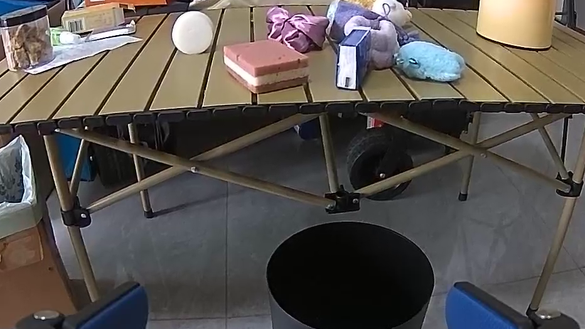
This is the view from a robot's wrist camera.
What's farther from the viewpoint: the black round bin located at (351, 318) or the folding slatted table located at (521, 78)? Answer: the black round bin
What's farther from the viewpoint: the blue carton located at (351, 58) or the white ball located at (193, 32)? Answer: the white ball
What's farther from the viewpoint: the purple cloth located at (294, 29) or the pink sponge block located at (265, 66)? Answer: the purple cloth
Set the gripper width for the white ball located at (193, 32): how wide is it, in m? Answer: 0.064 meters
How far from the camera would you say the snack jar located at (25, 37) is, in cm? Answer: 64.8 centimeters
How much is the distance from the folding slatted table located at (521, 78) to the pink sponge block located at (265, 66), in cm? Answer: 36.0 centimeters
